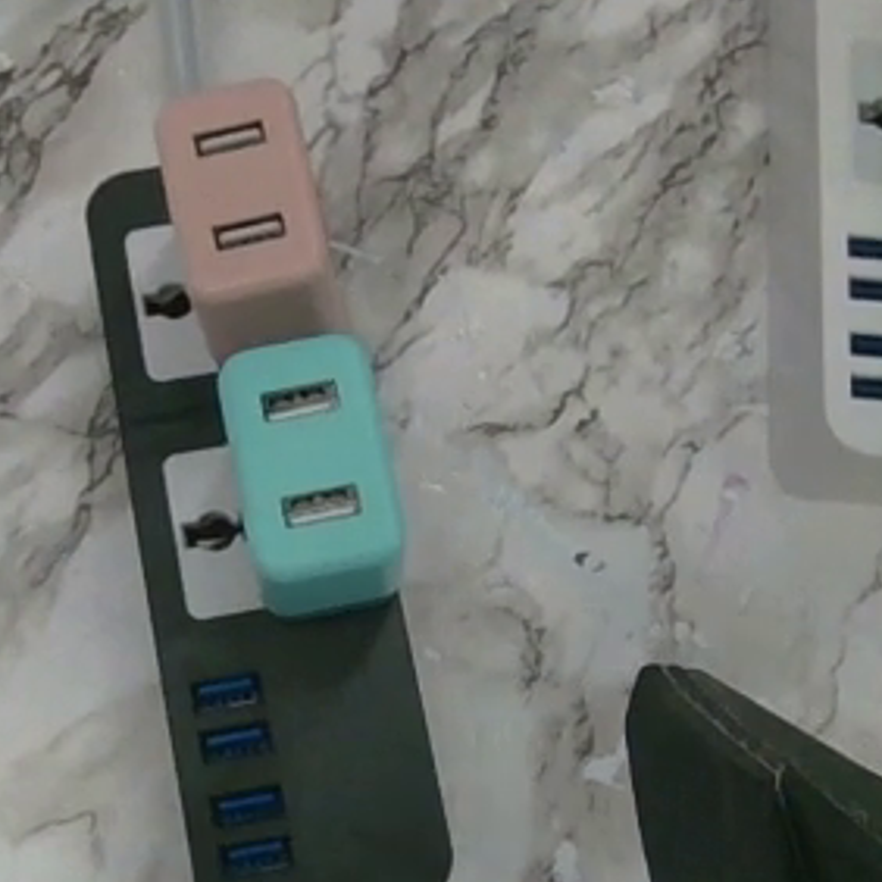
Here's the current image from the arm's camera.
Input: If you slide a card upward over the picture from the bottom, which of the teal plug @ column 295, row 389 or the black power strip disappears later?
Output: the teal plug
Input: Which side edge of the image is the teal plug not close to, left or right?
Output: right
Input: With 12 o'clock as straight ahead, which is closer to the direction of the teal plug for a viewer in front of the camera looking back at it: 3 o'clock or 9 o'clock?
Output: 3 o'clock
